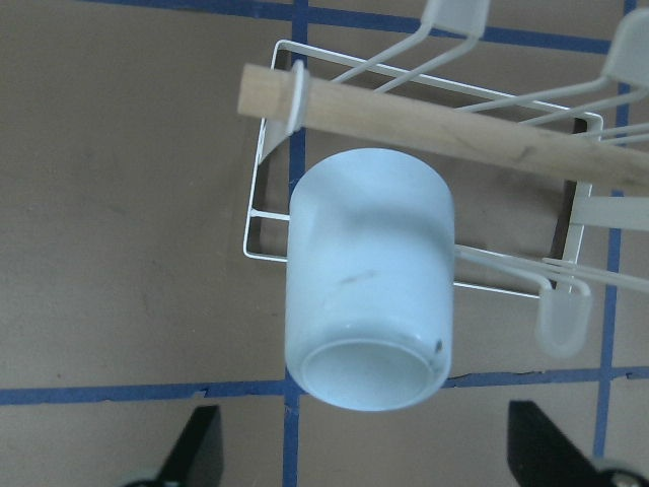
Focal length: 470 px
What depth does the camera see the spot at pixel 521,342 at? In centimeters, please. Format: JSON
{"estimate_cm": 34.2}

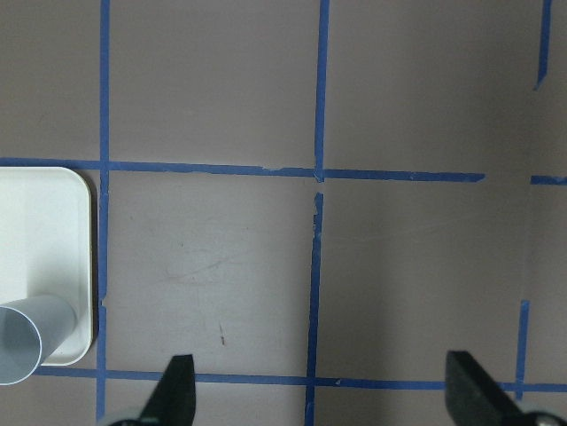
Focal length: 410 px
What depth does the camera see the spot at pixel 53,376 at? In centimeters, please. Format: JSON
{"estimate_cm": 48.0}

